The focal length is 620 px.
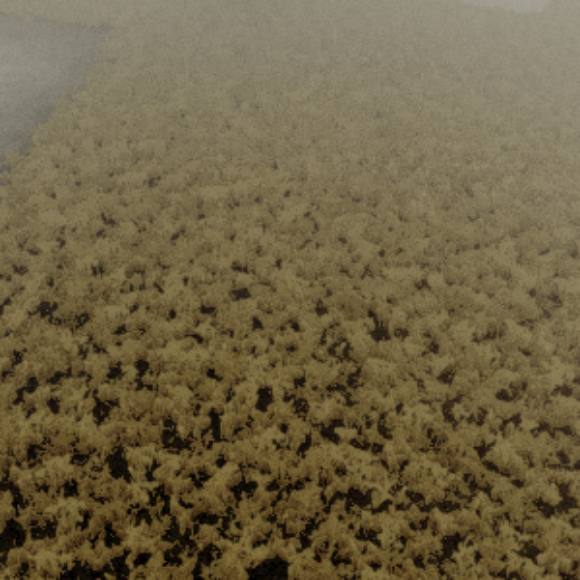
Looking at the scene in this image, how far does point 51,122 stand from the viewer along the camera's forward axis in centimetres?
1985

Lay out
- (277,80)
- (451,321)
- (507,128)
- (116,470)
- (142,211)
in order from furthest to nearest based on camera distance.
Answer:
1. (277,80)
2. (507,128)
3. (142,211)
4. (451,321)
5. (116,470)

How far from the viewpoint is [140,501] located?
10824 mm

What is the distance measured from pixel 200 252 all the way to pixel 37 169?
19.1 ft

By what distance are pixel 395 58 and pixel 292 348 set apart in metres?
18.1

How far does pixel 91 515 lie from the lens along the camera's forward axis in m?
10.8

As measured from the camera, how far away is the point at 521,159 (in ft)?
66.0

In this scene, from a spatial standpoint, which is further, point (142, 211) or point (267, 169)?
point (267, 169)

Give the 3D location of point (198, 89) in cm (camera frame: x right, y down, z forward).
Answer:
(-351, -771, 2271)

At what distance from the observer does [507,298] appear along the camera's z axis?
48.9 feet

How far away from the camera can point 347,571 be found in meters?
10.0

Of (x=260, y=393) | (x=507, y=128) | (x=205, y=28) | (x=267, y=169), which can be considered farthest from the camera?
(x=205, y=28)

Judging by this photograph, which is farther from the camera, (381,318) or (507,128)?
(507,128)

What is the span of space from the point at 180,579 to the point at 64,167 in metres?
12.5

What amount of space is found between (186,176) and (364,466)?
1005 centimetres

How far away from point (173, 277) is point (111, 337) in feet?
6.65

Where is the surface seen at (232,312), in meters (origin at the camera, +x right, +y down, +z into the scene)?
(-1.21, 0.35, 13.63)

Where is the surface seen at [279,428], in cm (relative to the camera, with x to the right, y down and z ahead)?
(-18, 240, 1215)

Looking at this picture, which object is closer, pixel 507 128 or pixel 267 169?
pixel 267 169

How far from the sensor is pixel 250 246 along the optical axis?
15.7 meters

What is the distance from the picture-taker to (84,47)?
26.1 m

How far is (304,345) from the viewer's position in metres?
13.1

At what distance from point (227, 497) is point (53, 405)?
3.84 m
